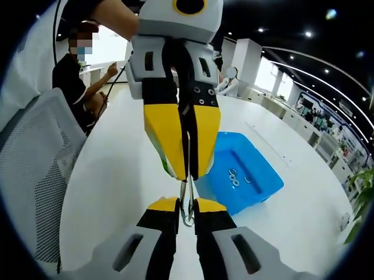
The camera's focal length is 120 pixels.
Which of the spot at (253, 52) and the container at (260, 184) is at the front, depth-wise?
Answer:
The container at (260, 184) is nearer the lens.
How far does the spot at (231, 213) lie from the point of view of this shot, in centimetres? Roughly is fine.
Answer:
16 cm or so.
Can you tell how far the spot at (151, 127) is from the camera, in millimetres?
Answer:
Around 68 mm.
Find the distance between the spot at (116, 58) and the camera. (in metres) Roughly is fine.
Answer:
3.01 m.
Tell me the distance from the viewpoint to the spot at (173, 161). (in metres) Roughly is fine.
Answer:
The spot at (173, 161) sits about 0.07 m away.
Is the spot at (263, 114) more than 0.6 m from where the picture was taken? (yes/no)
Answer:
yes
